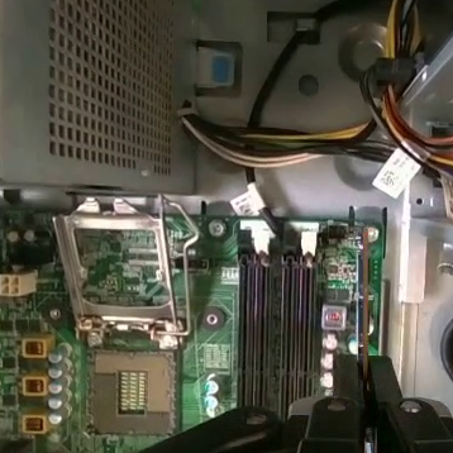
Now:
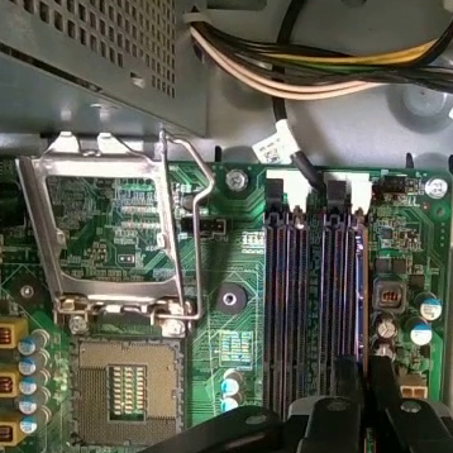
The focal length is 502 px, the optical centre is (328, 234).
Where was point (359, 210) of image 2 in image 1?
[308, 253]
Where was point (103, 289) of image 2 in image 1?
[114, 311]
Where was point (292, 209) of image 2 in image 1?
[258, 252]
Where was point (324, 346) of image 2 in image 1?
[284, 355]
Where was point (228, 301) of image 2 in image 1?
[211, 321]
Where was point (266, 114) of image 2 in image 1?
[240, 176]
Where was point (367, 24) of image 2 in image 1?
[318, 108]
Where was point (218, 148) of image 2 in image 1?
[203, 203]
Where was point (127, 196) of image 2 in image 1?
[133, 240]
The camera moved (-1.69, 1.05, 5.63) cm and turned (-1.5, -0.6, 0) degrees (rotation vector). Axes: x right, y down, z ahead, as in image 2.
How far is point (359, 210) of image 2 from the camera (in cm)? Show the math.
Same point in image 1: (308, 253)
Lens distortion: small
Without the rotation = (308, 253) rotated by (1.5, 0.6, 0) degrees = (313, 240)
Parallax in x = 313 - 359 = -46 px
Pixels from centre = 313 - 328 = -15 px
Depth = (focal length * move right - pixels from centre * move ahead) / parallax = (502 * (-1.69) - (-15) * 5.63) / (-46) = (-848.38 - (-84.45)) / (-46) = -763.93 / (-46) = 16.6 cm
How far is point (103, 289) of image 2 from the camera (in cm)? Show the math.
Same point in image 1: (114, 311)
Lens distortion: small
Without the rotation = (114, 311) rotated by (1.5, 0.6, 0) degrees = (121, 297)
Parallax in x = 121 - 103 = 18 px
Pixels from centre = 121 - 328 = -207 px
Depth = (focal length * move right - pixels from centre * move ahead) / parallax = (502 * (-1.69) - (-207) * 5.63) / 18 = (-848.38 - (-1165.41)) / 18 = 317.03 / 18 = 17.6 cm
